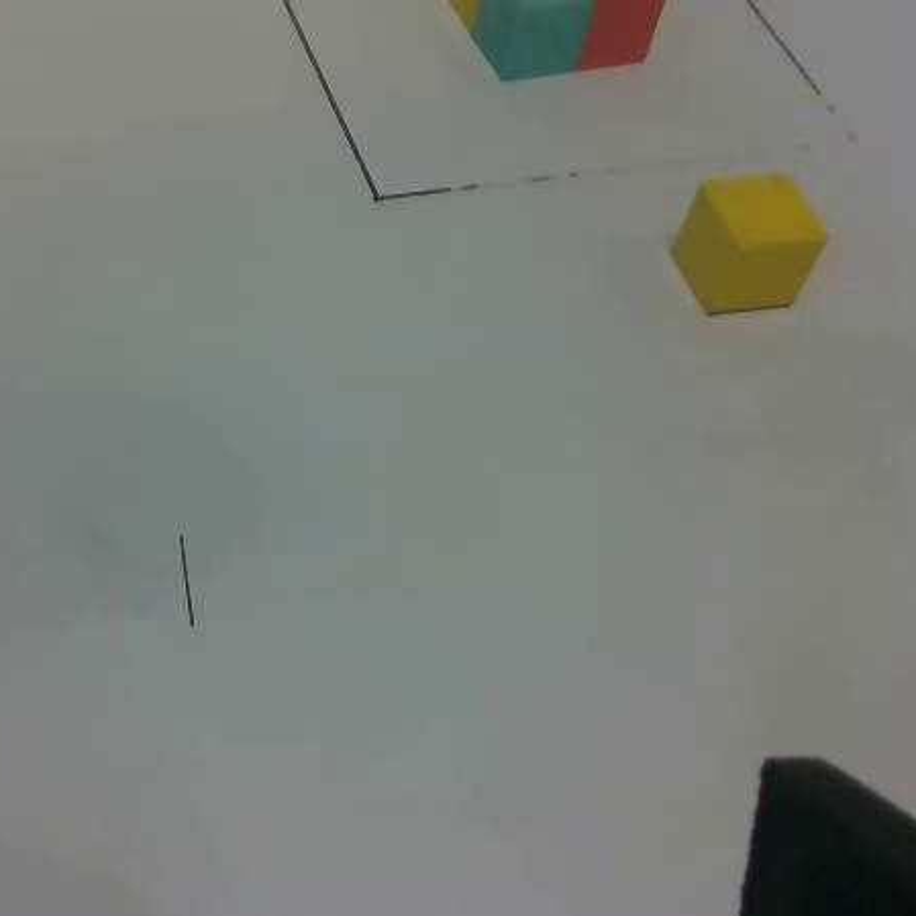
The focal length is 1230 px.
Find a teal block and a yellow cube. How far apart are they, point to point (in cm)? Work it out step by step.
Teal block: at (529, 39), depth ≈ 57.8 cm
Yellow cube: at (749, 243), depth ≈ 48.1 cm
Offset across the image ≈ 13.3 cm
Depth offset = 57.8 - 48.1 = 9.7 cm
Distance = sqrt(offset across the image^2 + depth offset^2) = sqrt(13.3^2 + 9.7^2) = 16.5 cm
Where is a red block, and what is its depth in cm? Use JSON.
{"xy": [611, 39], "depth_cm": 59.1}
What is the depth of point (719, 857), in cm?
10.8
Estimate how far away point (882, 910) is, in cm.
9.3
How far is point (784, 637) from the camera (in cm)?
42.3
